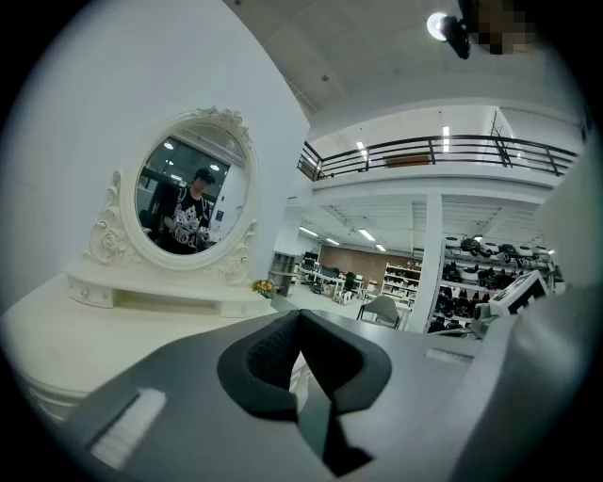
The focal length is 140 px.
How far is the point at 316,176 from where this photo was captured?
3197 millimetres

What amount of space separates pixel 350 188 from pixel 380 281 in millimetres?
3941

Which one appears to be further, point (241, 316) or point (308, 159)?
point (308, 159)

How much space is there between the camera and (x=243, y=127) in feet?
1.659

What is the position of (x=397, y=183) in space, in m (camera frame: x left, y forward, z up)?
(-1.590, 2.005, 0.950)

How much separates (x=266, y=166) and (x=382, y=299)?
2.032 metres

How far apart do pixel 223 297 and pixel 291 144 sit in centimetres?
89.0

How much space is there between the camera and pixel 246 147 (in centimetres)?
55.0

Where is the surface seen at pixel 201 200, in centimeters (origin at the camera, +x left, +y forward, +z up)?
(40.0, 49.0, 15.7)

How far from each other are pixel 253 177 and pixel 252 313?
60.6 centimetres

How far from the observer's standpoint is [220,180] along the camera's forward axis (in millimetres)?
534

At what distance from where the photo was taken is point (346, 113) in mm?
3234

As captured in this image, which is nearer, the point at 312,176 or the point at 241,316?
the point at 241,316

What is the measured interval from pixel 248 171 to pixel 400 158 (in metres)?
3.152

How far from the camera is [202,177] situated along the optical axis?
1.569 ft

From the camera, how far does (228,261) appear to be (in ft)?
1.857

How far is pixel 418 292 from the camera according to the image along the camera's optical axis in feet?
4.999

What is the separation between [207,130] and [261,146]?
26.4 cm

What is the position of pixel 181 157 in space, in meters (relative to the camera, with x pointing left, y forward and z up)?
(0.462, 0.405, 0.320)

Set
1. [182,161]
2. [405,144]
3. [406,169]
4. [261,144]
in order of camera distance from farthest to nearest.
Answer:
[405,144]
[406,169]
[261,144]
[182,161]

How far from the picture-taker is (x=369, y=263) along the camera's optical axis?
17.003ft

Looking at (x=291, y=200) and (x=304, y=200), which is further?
(x=291, y=200)

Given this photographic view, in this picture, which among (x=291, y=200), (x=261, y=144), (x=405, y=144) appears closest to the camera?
(x=261, y=144)
